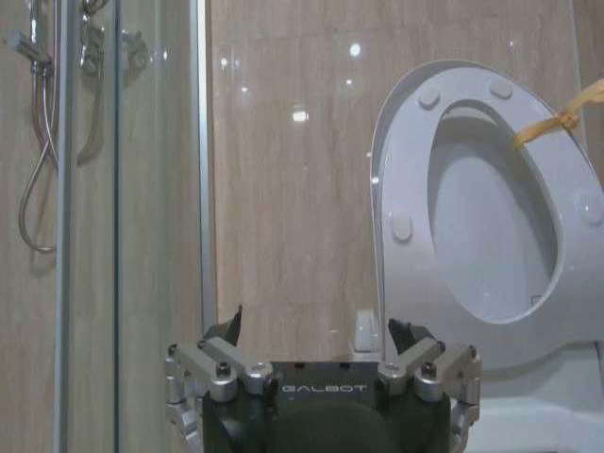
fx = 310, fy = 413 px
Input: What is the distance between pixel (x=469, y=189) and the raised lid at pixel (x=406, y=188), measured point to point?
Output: 14.3 cm.
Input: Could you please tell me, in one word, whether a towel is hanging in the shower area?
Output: No
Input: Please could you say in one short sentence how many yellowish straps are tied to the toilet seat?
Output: There is one yellowish strap tied to the toilet seat.
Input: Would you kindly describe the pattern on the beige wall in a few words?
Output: Faint, wood-like streaks
